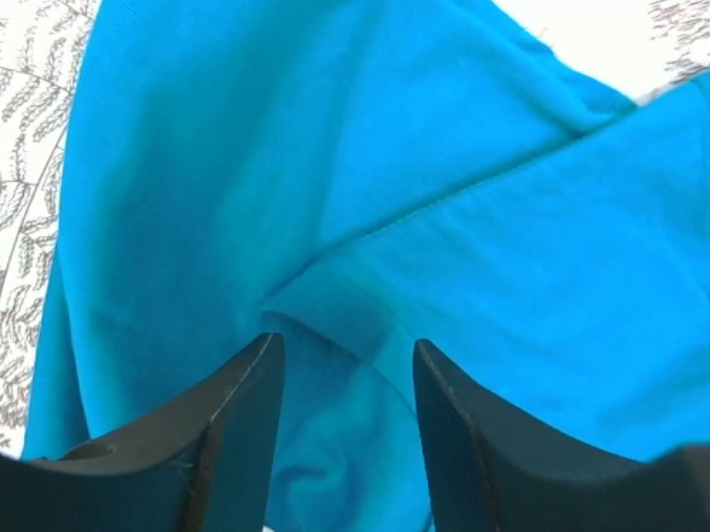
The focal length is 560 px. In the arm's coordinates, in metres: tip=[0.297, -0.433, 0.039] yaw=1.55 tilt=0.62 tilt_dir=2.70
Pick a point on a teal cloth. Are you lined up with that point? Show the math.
Teal cloth: pixel (323, 151)
Where the gripper would land if it went straight down: (327, 322)
Gap right in the image ≈ 0.000 m
Gap up in the image ≈ 0.050 m
Image right, in the arm's axes = (cos(yaw), sin(yaw)) = (cos(1.55), sin(1.55)) = (0.021, 1.000)
Image up, in the arm's axes = (-sin(yaw), cos(yaw)) = (-1.000, 0.021)
Move = gap right * image right + gap up * image up = 0.000 * (0.021, 1.000) + 0.050 * (-1.000, 0.021) = (-0.050, 0.001) m
New position = tip + move = (0.297, -0.433) + (-0.050, 0.001) = (0.247, -0.432) m
Distance to move = sqrt((-0.050)^2 + 0.001^2) = 0.050 m
Lined up (within 0.02 m)? 0.050 >= 0.02, so no
